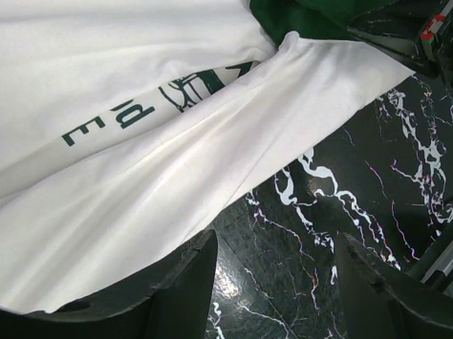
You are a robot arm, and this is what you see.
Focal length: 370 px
Which vertical line of a 3x3 composition grid lies farther from the white cloth @ (80, 36): left or right?
Answer: right
Of right or left, which half of the picture contains the part of the white cloth @ (80, 36)?
Answer: left
